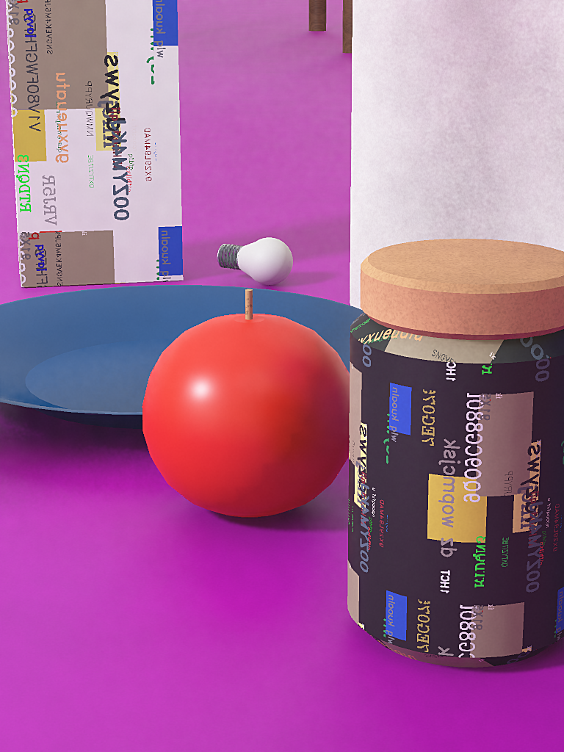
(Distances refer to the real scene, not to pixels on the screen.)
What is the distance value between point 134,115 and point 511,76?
24.2cm

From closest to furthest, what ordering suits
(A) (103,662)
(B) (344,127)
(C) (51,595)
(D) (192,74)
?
1. (A) (103,662)
2. (C) (51,595)
3. (B) (344,127)
4. (D) (192,74)

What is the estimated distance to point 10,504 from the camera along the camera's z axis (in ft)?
1.87

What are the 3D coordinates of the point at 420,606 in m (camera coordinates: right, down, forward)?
(0.038, 0.064, 0.442)

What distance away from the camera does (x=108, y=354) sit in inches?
29.28

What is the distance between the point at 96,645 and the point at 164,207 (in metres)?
0.46

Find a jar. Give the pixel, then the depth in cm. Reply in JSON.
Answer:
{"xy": [458, 451], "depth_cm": 42.6}

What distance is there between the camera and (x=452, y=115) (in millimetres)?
749

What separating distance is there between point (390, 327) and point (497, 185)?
1.032 ft

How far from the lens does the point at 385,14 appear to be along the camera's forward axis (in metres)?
0.78

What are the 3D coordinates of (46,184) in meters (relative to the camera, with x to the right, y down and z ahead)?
(-0.128, -0.104, 0.872)

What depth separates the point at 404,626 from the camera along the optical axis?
446mm

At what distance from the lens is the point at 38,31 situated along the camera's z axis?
2.784 feet

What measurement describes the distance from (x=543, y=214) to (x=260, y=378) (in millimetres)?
232

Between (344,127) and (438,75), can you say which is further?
(344,127)

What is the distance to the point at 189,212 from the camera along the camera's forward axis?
1.10 metres

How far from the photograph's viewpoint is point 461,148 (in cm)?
74.8

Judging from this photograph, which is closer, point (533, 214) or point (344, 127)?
point (533, 214)
